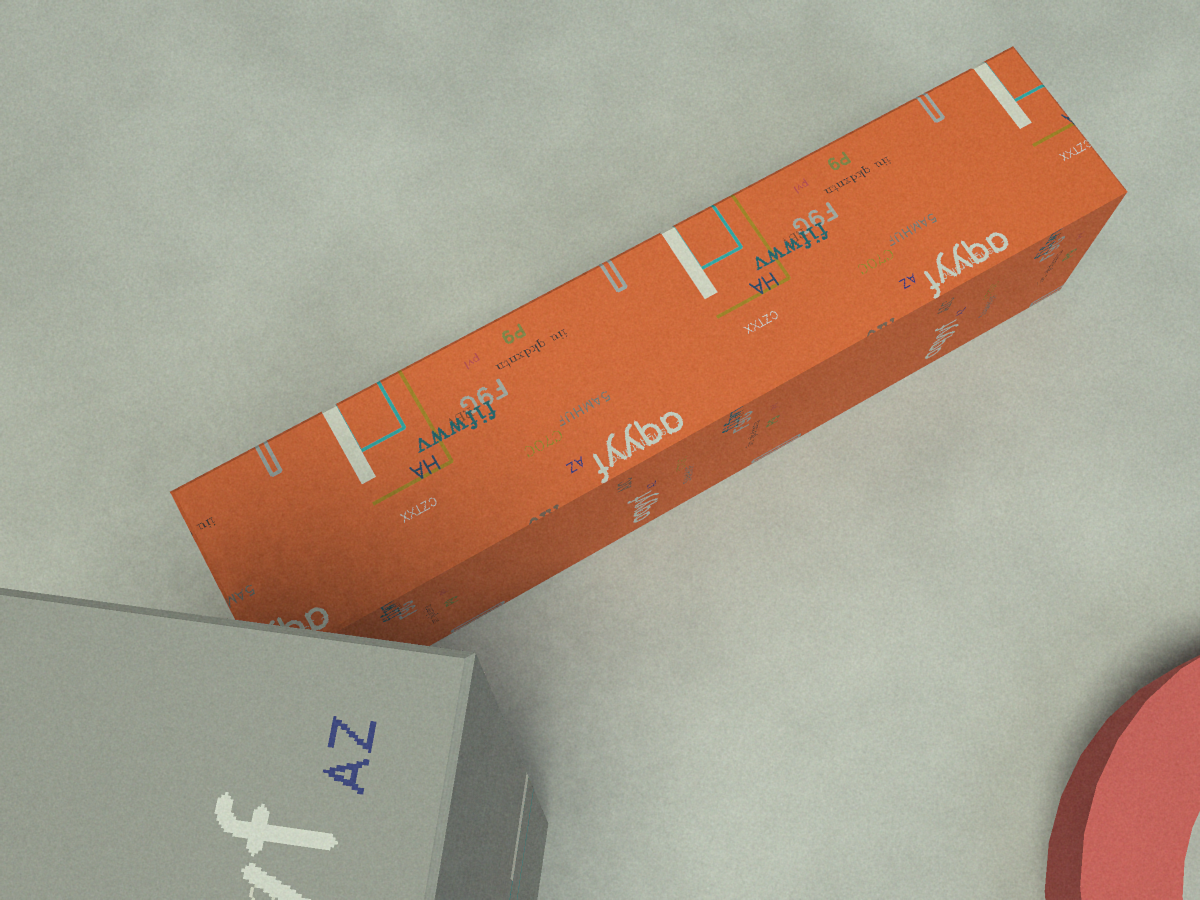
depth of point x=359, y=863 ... 127 millimetres
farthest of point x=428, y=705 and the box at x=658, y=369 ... the box at x=658, y=369
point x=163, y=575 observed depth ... 326 millimetres
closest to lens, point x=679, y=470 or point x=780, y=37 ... point x=679, y=470
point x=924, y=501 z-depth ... 331 millimetres
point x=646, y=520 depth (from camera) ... 327 millimetres
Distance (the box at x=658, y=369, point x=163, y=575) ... 122 millimetres
